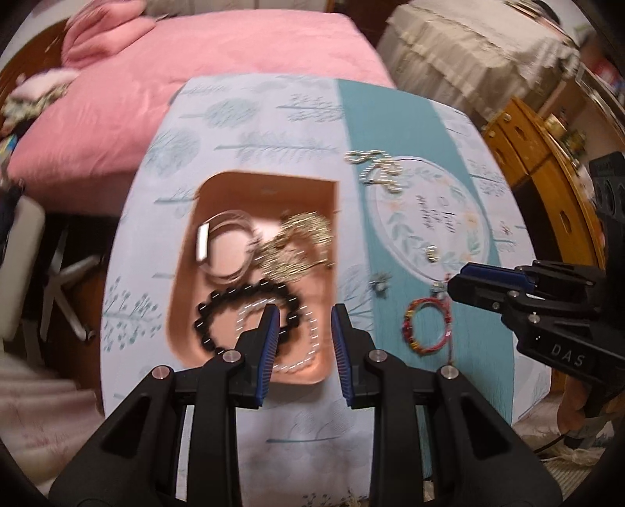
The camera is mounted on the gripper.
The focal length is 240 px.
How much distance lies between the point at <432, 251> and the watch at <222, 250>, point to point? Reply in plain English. The distance is about 9.4 inches.
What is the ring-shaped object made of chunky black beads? A beaded bracelet
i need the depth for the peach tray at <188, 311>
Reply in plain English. The depth is 7.6 inches.
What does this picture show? Black gripper jaws reach over a cloth-covered table with jewelry in and beside a tray, while another gripper comes in from the right and a bed stands behind.
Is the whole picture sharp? No, it looks soft, with fine details slightly blurred.
